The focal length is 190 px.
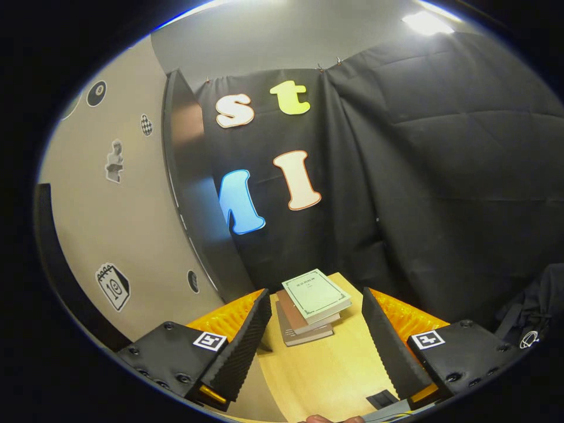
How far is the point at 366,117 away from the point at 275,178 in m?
0.537

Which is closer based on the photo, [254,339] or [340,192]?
[254,339]

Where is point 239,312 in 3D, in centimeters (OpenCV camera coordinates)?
(-3.2, 7.6, 10.7)

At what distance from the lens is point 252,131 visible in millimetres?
815

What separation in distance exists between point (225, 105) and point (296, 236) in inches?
32.15

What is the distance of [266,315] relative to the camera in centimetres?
13.0

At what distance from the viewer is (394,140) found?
0.606m

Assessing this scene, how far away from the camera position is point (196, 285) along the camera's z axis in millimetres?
276

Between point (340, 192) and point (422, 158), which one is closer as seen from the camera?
point (422, 158)

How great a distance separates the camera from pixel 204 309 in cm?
25.6

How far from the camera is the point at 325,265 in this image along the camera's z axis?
0.899m

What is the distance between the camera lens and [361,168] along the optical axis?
0.785 metres

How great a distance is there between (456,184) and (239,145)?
2.953ft

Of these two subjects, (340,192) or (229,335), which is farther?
(340,192)

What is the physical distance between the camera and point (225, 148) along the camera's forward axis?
77.5 centimetres

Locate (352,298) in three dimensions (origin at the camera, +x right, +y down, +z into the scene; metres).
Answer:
(0.248, 0.368, 0.589)

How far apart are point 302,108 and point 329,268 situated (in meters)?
0.975
